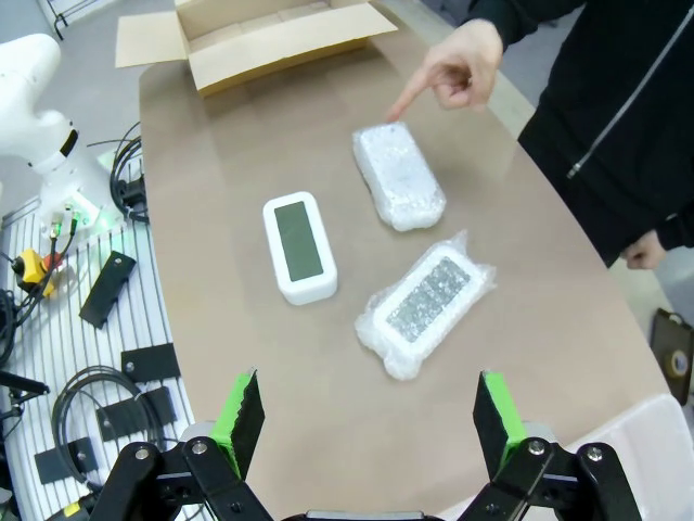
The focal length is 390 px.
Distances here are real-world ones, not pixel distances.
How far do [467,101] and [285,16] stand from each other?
605 mm

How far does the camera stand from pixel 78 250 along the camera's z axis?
0.698m

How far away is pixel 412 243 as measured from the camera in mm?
517

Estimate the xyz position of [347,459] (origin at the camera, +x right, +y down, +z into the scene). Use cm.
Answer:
(0.0, 21.4, 40.4)

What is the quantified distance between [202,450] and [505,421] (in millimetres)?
85

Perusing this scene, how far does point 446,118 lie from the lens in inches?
24.26

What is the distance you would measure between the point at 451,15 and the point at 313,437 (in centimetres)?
258.6

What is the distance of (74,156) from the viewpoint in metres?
0.605

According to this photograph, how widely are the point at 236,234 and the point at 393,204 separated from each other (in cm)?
21.9

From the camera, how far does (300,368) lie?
0.451m

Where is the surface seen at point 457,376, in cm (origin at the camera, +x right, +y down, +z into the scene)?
(13.0, 12.7, 44.1)

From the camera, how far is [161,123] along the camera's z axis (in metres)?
0.642

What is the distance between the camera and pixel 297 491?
1.280 feet

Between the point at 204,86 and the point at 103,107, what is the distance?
6.912ft

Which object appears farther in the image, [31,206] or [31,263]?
[31,206]

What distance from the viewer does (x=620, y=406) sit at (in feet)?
1.335

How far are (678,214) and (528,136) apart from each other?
35.5 cm

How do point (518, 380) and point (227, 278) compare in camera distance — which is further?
point (227, 278)

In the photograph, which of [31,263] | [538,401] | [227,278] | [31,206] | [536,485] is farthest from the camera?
[31,206]

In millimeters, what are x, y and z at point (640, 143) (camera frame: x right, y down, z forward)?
(445, -190, 455)

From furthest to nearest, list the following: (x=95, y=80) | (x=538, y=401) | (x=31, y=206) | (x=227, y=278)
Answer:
(x=95, y=80)
(x=31, y=206)
(x=227, y=278)
(x=538, y=401)

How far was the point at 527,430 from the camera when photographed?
97 mm

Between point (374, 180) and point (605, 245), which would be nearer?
point (374, 180)
